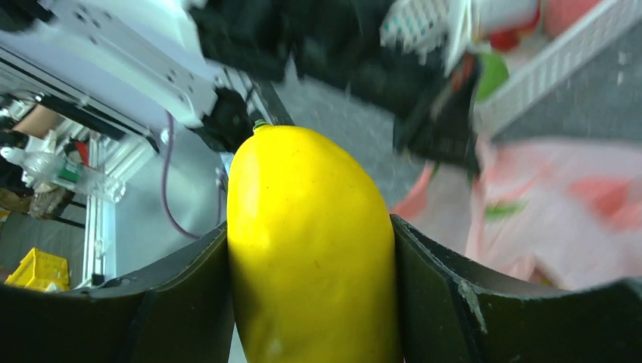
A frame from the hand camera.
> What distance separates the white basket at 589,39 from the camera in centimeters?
about 32.8 centimeters
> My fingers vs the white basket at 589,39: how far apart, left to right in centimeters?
right by 27.4 centimeters
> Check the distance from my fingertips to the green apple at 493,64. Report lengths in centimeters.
about 31.2 centimeters
